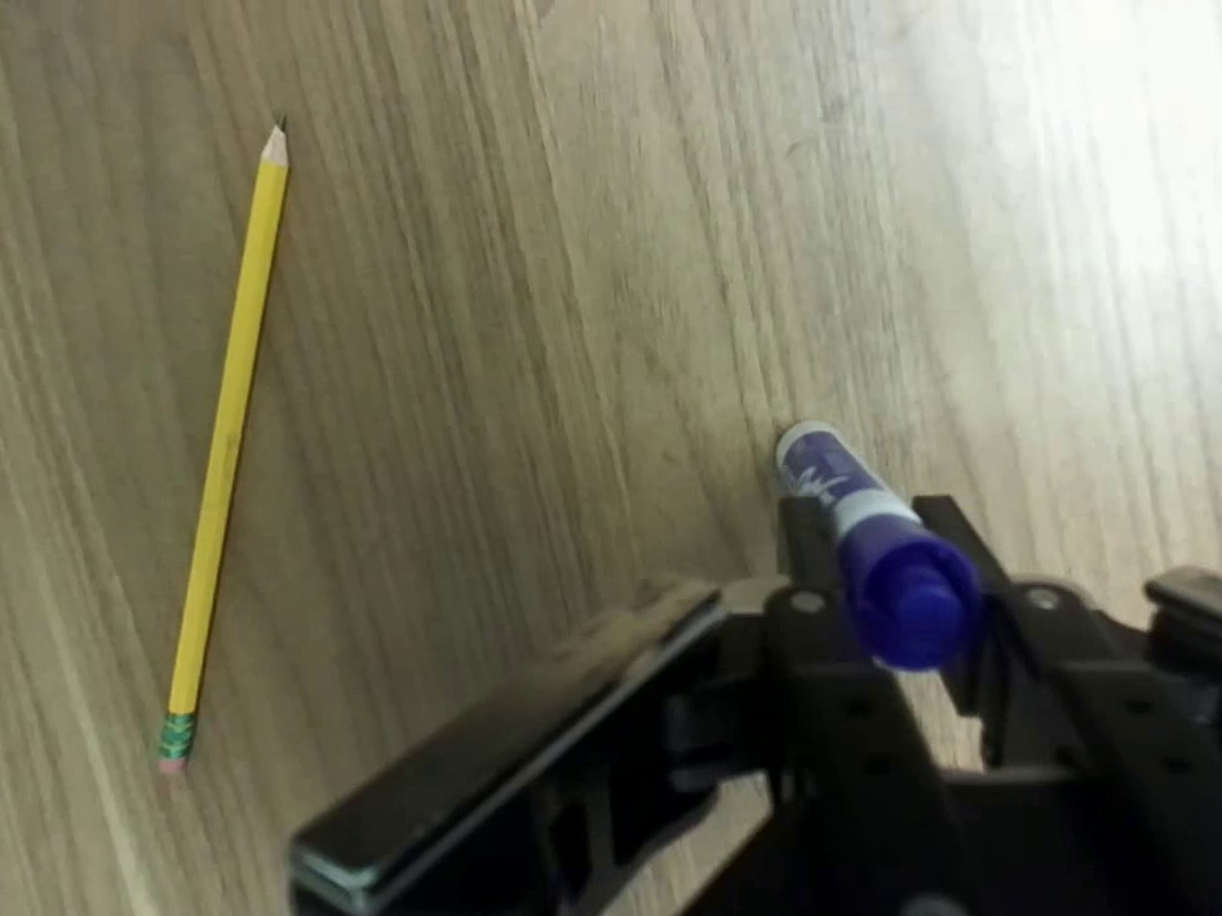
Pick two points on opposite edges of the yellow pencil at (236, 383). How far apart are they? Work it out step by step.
Actual size ≈ 19.2 cm
Edge pixels: (171, 771), (280, 122)
Apparent size = sqrt((280 - 171)^2 + (771 - 122)^2) = 658 px
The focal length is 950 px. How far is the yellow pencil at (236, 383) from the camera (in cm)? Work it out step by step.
Distance from the camera = focal length * actual size / apparent size = 950 * 19.2 / 658 = 27.7 cm
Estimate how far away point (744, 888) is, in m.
0.084
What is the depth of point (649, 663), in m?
0.112
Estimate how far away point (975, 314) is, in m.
0.245
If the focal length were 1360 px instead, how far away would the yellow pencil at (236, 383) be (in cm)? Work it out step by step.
Distance from the camera = focal length * actual size / apparent size = 1360 * 19.2 / 658 = 39.7 cm
